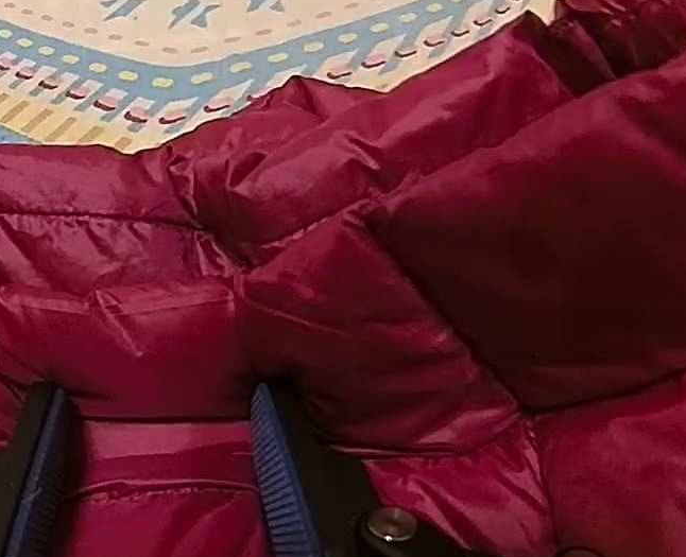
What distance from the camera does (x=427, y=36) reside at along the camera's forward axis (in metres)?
0.21

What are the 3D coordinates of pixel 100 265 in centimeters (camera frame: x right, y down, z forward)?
(-4.4, -0.2, 11.4)

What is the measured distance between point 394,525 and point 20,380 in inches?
2.69

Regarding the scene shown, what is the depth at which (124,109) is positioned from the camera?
181 millimetres

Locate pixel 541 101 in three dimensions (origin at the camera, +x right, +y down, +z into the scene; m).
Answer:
(0.032, -0.027, 0.098)

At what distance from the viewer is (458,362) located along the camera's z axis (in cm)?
10.5

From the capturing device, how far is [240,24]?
0.21 metres

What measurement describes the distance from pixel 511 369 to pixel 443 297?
0.74 inches

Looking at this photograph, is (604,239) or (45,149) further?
(45,149)

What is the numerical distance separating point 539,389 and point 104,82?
157 millimetres

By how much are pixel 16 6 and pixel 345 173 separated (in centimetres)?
19.3

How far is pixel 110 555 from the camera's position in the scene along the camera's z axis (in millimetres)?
88

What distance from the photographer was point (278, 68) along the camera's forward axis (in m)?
0.20

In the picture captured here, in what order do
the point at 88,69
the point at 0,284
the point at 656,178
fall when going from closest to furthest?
1. the point at 656,178
2. the point at 0,284
3. the point at 88,69

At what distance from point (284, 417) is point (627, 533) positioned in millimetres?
59

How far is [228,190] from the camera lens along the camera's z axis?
109 mm

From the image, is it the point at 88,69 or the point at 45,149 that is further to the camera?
the point at 88,69

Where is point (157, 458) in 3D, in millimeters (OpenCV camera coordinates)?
(-30, 31, 104)

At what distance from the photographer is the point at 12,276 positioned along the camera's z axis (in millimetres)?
111

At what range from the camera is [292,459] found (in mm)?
91

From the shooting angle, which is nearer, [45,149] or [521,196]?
[521,196]

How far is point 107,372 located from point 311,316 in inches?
1.43

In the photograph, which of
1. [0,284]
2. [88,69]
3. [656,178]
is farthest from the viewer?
[88,69]
